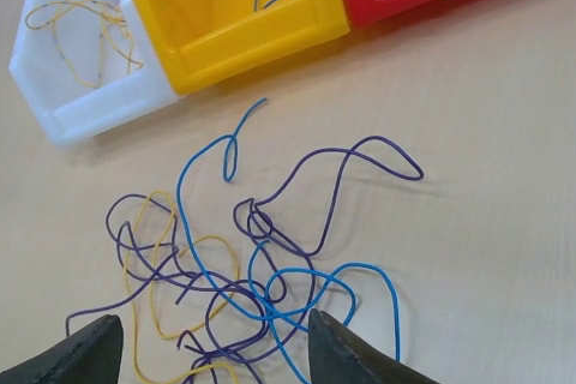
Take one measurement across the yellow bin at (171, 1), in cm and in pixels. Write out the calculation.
True span ≈ 12.5 cm
Edges: (148, 33), (346, 33)
Apparent span = 346 - 148 = 198 px
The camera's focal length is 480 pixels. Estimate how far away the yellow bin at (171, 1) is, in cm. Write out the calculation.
Depth = focal length × true span / apparent span = 480 × 12.5 / 198 = 30.3 cm
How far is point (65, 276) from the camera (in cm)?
36.5
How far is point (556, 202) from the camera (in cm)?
21.0
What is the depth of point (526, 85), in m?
0.23
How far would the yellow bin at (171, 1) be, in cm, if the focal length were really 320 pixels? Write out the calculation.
Depth = focal length × true span / apparent span = 320 × 12.5 / 198 = 20.2 cm
